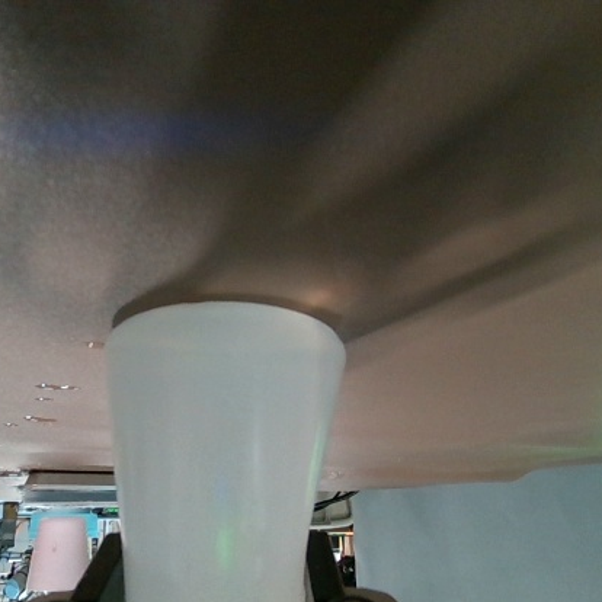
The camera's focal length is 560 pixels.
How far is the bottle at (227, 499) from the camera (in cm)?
14.3
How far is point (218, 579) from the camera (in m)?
0.130
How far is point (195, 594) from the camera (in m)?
0.130
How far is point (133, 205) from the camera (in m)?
0.096
